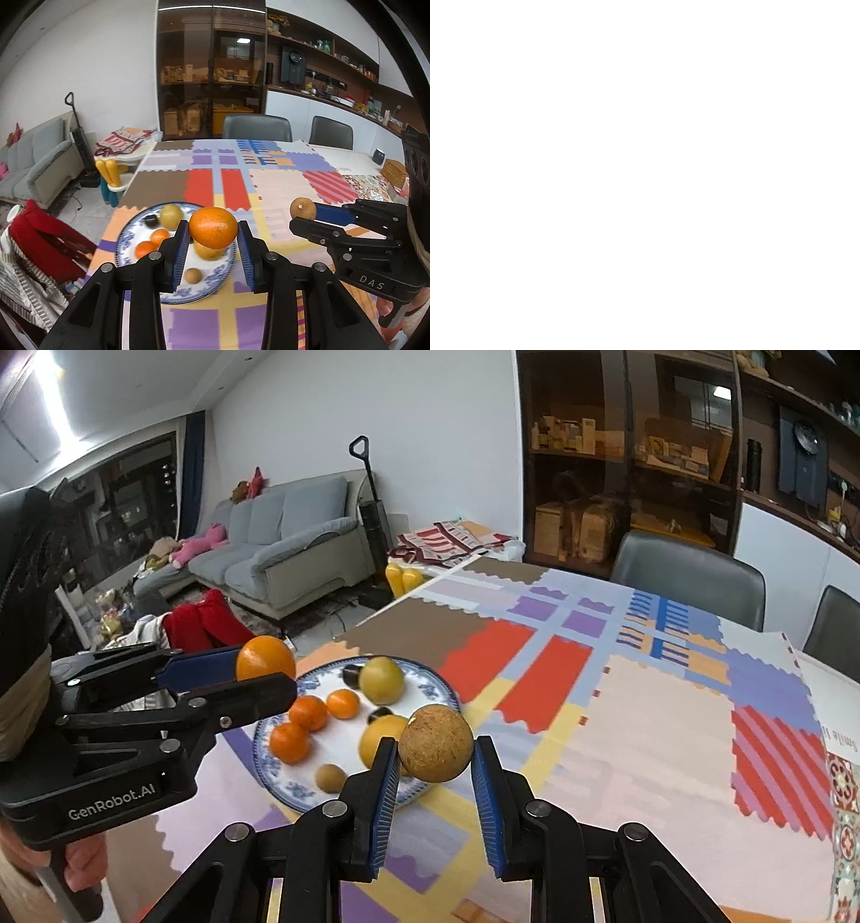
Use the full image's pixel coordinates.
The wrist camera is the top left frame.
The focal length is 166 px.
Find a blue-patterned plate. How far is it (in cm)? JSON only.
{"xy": [126, 237], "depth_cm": 28.0}
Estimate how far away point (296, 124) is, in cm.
119.5
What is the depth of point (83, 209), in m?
1.300
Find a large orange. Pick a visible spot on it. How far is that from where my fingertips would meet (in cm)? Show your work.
Where the fingertips would meet: at (212, 226), depth ≈ 13.1 cm
Large orange: at (213, 228), depth ≈ 10.9 cm
Forward = object depth - fingertip depth = 10.9 - 13.1 = -2.2 cm
Right of the fingertips ≈ 0.0 cm
Down from the fingertips ≈ -0.5 cm
Distance = √(forward² + right² + down²) = √((-2.2)² + 0.0² + (-0.5)²) = 2.3 cm
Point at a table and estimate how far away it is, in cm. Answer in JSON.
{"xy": [282, 188], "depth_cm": 43.9}
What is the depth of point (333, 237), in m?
0.103
